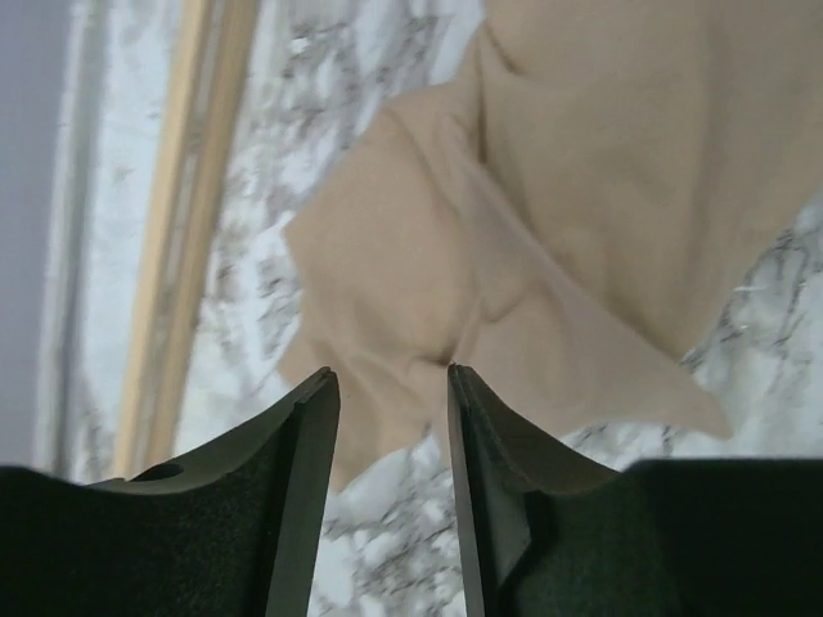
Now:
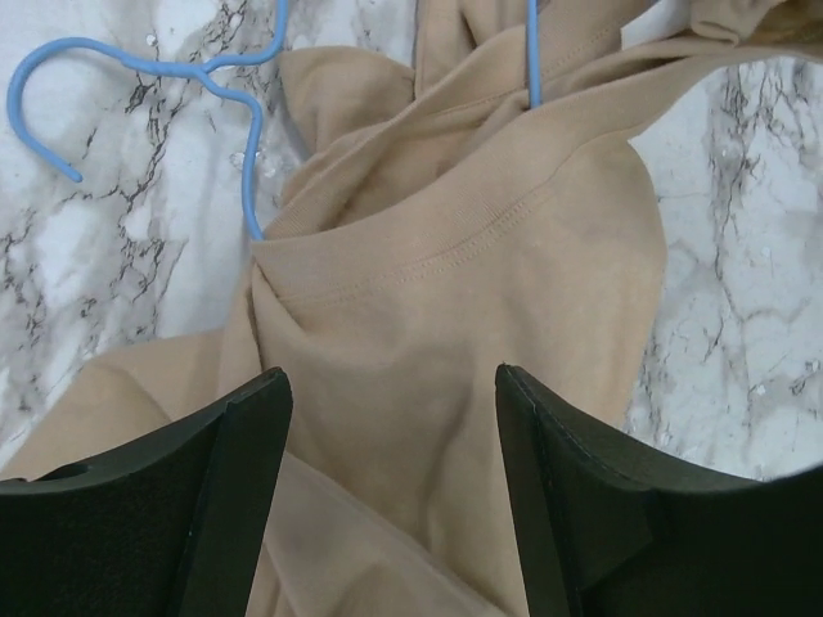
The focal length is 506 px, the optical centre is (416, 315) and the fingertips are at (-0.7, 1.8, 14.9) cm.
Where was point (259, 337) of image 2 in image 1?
[481, 84]
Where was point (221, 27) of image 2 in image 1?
out of view
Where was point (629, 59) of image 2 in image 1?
out of view
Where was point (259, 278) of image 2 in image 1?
[485, 36]
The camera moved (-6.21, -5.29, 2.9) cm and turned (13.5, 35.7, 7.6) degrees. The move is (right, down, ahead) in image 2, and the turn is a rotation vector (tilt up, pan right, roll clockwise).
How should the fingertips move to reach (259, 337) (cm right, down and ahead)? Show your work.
In image 1: (481, 84)
Lens distortion: small
Without the rotation = (481, 84) rotated by (-13.5, -35.7, -7.6) degrees = (123, 213)
Disparity in x = 123 - 259 = -136 px
Pixels from centre = 123 - 416 = -293 px
Depth = (focal length * move right - pixels from centre * move ahead) / disparity = (506 * (-6.21) - (-293) * 2.9) / (-136) = (-3142.26 - (-849.7)) / (-136) = -2292.56 / (-136) = 16.9 cm
Right of the camera = (x - centre x) * depth / focal length = (259 - 416) * 16.9 / 506 = -5.2 cm
Down from the camera = (y - centre y) * depth / focal length = (337 - 315) * 16.9 / 506 = 0.7 cm
Offset = (right, down, depth) - fingertips = (-5.2, 0.7, 16.9) - (-0.7, 1.8, 14.9) = (-4.5, -1.1, 2.0) cm
If I closed now, would that point be between the fingertips? no
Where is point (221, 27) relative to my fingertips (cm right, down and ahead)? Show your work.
In image 1: out of view, so can't triangulate
Depth by eye ~ 21.6 cm
Right of the camera ~ -8.4 cm
Down from the camera ~ -12.5 cm
Offset = (right, down, depth) - fingertips = (-8.4, -12.5, 21.6) - (-0.7, 1.8, 14.9) = (-7.7, -14.3, 6.7) cm
If I closed now, would that point be between the fingertips? no
